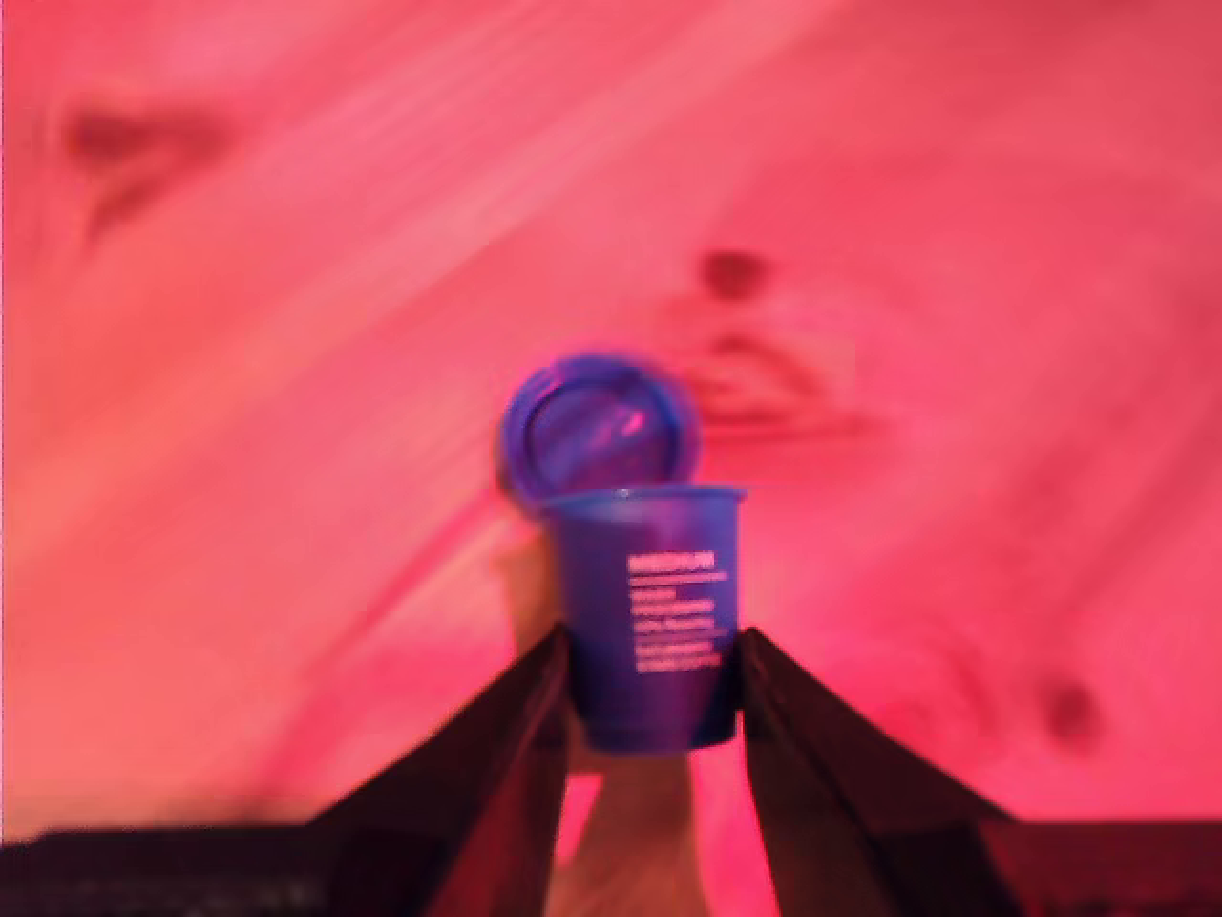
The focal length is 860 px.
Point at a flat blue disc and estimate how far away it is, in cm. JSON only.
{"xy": [596, 426], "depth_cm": 16.8}
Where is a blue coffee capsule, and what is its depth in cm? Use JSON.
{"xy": [644, 612], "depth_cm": 11.5}
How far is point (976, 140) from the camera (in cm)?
20.8
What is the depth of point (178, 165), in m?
0.174
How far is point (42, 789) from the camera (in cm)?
13.6
